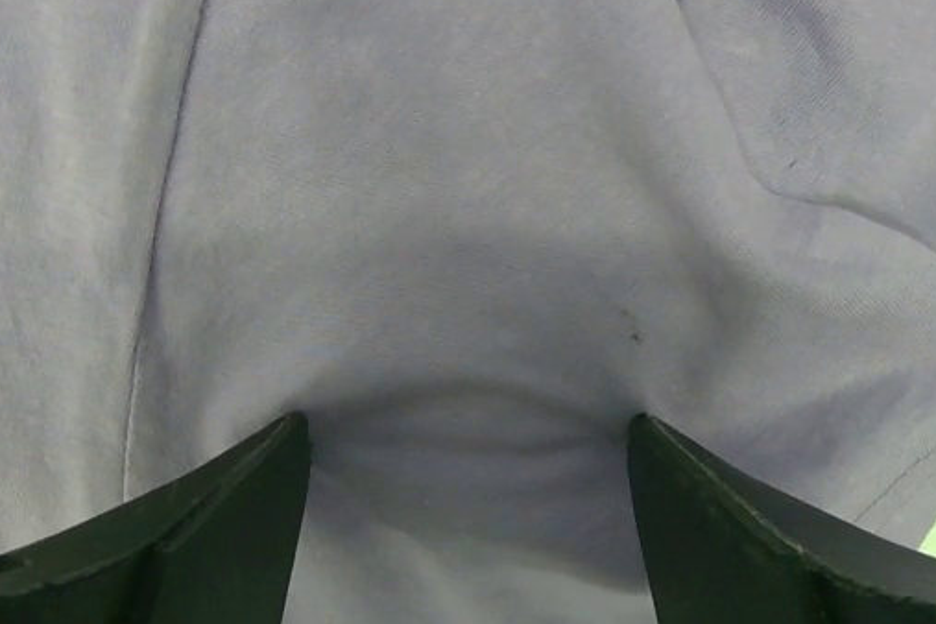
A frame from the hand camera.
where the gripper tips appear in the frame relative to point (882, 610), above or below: above
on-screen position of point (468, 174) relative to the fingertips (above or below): above
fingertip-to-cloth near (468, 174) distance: 5.1 cm
